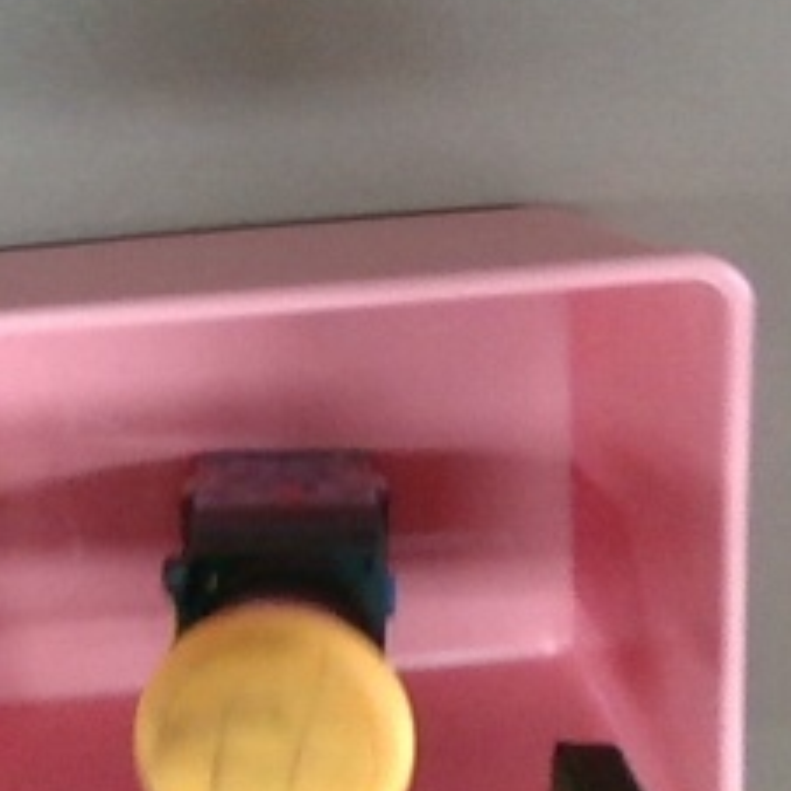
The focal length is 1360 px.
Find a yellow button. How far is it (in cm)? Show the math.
Position in the image: (278, 747)
Edges: (159, 665), (393, 665)
Apparent size = 393 - 159 = 234 px
True size ≈ 3.3 cm
Distance from the camera = focal length · true size / apparent size = 1360 · 3.3 / 234 = 19.2 cm
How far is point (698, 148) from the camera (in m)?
0.25
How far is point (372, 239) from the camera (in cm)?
23.0
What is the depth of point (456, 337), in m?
0.26
